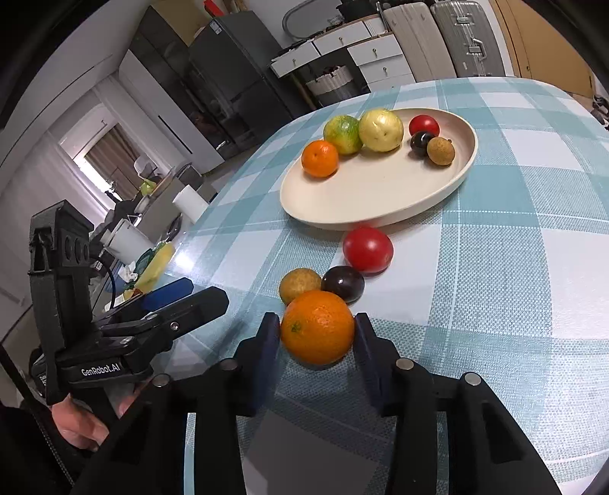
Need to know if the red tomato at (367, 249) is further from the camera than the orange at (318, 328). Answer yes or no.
Yes
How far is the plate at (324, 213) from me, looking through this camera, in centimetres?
~21.4 cm
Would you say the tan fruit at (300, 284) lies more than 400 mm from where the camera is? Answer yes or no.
No
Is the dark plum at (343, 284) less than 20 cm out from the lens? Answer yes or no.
Yes
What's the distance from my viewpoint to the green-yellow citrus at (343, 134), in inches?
~9.2 in
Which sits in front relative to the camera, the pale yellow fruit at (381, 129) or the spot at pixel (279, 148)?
The pale yellow fruit at (381, 129)
